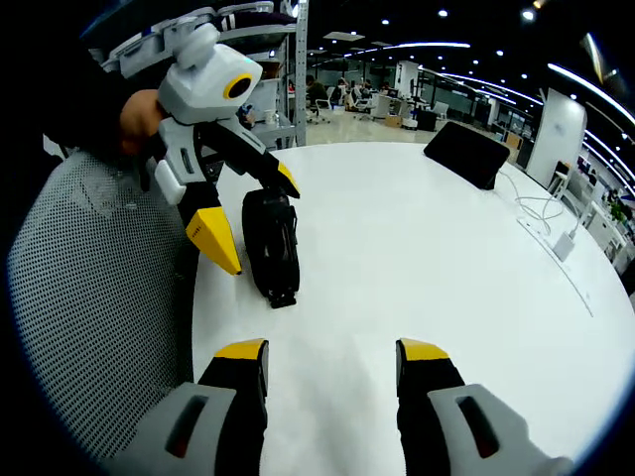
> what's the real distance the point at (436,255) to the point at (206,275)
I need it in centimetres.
Roughly 28.2 cm in a straight line.
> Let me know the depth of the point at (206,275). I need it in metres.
0.217 m from the camera.
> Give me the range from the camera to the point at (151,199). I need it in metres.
The point at (151,199) sits about 0.189 m away.
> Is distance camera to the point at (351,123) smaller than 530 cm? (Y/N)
Y
